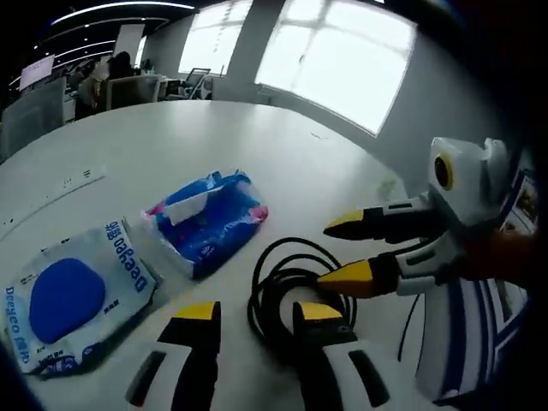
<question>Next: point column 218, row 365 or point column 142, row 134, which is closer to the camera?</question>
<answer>Point column 218, row 365</answer>
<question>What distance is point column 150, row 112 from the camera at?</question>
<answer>501 mm</answer>
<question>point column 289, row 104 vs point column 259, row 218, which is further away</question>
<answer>Point column 289, row 104</answer>
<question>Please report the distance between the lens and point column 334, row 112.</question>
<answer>1785 mm</answer>
